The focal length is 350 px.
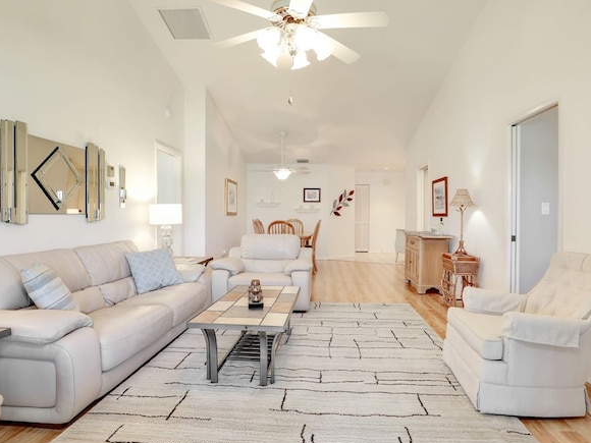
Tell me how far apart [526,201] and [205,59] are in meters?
4.31

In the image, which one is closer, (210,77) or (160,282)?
(160,282)

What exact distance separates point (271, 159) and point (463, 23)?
17.0ft

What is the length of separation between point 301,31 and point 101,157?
90.7 inches

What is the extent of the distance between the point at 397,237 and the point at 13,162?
720 cm

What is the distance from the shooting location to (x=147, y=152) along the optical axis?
440 cm

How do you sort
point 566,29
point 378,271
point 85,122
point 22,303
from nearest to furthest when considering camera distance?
1. point 22,303
2. point 566,29
3. point 85,122
4. point 378,271

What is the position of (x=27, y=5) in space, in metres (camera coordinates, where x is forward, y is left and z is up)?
(2.55, 1.96, 1.58)

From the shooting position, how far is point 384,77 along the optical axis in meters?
5.19

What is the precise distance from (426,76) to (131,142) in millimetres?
4143

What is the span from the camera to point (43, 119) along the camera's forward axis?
2698 mm

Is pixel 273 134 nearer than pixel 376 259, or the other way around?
pixel 273 134

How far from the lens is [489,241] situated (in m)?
3.92

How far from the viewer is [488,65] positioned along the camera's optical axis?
13.0ft

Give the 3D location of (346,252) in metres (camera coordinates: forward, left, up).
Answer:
(9.25, -1.36, -0.81)

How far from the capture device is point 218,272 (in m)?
4.11

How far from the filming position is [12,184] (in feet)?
7.81

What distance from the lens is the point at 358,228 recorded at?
10.7m

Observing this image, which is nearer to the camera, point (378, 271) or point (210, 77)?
point (210, 77)

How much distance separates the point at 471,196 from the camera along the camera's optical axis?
437 centimetres

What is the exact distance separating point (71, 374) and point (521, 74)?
13.8ft

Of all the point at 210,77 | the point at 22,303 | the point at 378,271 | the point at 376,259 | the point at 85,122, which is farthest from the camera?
the point at 376,259

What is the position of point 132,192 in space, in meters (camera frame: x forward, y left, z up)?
(4.10, 1.92, 0.34)
